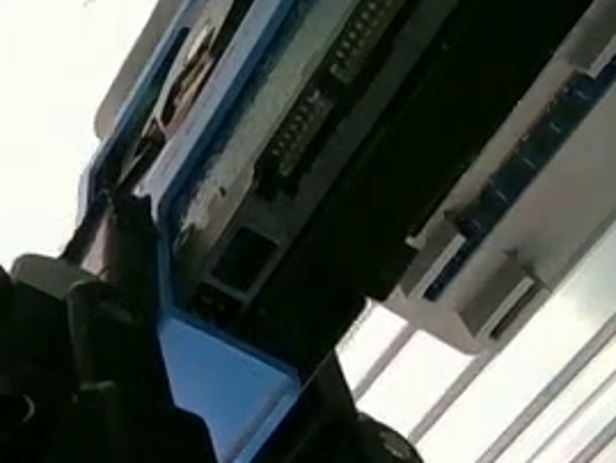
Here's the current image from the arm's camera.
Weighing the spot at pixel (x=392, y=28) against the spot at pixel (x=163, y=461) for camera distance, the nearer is the spot at pixel (x=163, y=461).
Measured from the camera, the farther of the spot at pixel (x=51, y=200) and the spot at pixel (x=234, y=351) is the spot at pixel (x=51, y=200).
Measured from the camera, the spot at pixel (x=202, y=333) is 4.5 inches away.
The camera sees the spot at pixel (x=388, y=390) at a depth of 17.5 inches.
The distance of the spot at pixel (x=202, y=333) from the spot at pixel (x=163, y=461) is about 1.3 inches.
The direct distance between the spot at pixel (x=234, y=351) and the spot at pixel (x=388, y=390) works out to 13.2 inches.
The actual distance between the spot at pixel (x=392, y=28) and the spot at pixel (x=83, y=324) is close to 2.0 inches.
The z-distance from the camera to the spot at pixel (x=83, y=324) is 4.1 inches.
